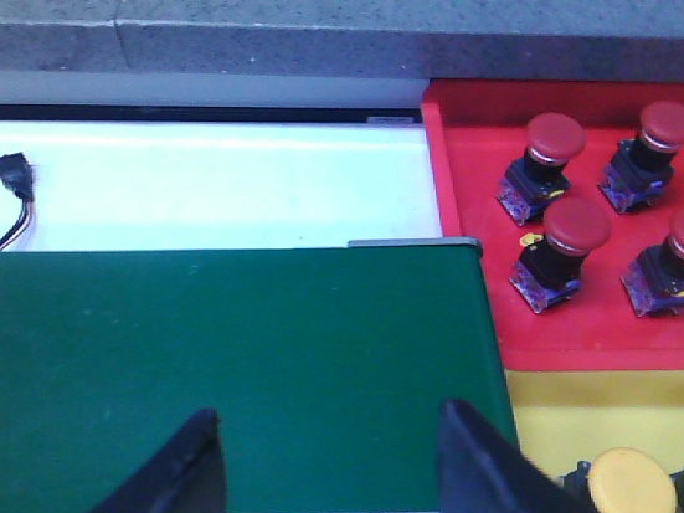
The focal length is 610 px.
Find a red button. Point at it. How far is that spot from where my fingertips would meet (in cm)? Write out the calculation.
Where the fingertips would meet: at (340, 451), depth: about 11.7 cm
Red button: at (556, 136), depth: about 39.0 cm
Forward = object depth - fingertip depth = 39.0 - 11.7 = 27.3 cm
Right of the fingertips: about 14.4 cm
Down from the fingertips: about -12.5 cm
Straight-line distance = sqrt(forward^2 + right^2 + down^2) = sqrt(27.3^2 + 14.4^2 + (-12.5)^2) = 33.3 cm
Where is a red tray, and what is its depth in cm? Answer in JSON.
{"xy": [476, 118], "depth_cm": 49.2}
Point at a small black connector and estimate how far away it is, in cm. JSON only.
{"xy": [15, 173], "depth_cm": 44.4}
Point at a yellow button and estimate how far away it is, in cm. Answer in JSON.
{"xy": [633, 493], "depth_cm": 27.3}
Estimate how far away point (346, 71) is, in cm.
44.4
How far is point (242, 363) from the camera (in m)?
0.31
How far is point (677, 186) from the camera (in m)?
0.47
